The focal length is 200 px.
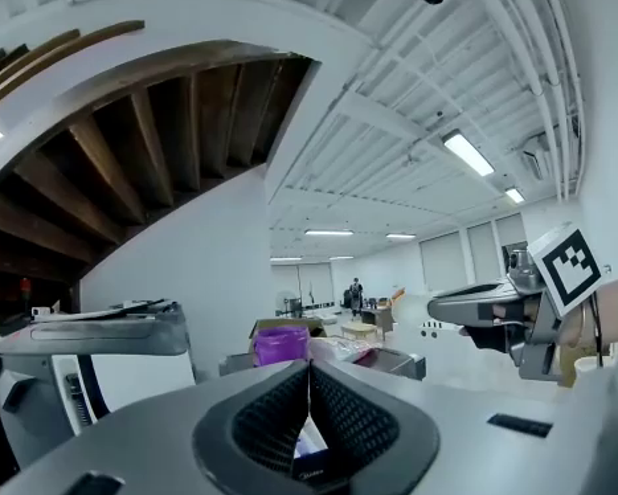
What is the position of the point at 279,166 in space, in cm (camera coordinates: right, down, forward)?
(-29.9, -84.9, 199.6)

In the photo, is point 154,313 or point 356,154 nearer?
point 154,313

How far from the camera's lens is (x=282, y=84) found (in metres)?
1.240

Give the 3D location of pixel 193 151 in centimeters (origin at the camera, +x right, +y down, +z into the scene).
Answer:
(-78.1, -66.6, 119.0)

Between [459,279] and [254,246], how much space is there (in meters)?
4.610

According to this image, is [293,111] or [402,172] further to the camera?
[402,172]

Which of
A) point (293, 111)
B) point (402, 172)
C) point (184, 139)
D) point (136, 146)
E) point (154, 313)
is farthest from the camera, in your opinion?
point (402, 172)

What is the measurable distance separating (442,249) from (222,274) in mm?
4803

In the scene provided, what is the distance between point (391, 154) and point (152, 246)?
2730mm

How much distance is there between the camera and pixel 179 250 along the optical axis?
160.8cm

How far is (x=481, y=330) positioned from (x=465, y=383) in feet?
10.930

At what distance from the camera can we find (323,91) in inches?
46.44

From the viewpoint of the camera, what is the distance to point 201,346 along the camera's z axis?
1.578 meters

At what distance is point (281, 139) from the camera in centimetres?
165.1

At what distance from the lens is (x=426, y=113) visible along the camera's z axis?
5.380 feet

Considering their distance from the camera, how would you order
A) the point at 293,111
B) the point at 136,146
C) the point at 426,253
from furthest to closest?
1. the point at 426,253
2. the point at 293,111
3. the point at 136,146

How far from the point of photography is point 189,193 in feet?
5.493

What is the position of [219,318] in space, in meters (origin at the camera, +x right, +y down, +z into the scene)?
(-0.848, 0.663, 1.715)

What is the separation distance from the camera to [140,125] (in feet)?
2.295

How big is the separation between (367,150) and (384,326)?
400.5cm

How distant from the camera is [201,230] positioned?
5.707ft

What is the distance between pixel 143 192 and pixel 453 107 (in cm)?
284.1

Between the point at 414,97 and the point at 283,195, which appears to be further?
the point at 283,195
